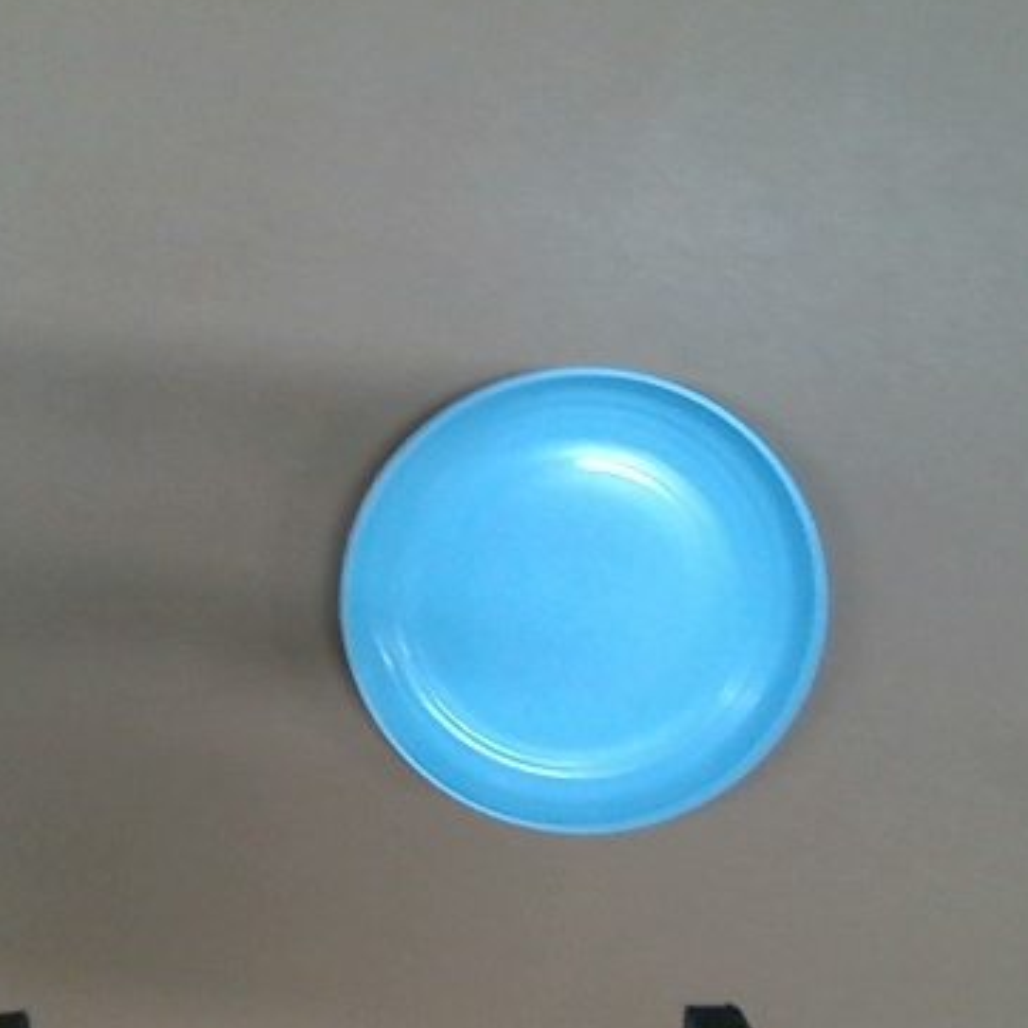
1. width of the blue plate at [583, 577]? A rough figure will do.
Just about 20 cm.
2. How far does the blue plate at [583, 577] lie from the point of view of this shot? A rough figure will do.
47 cm from the camera.
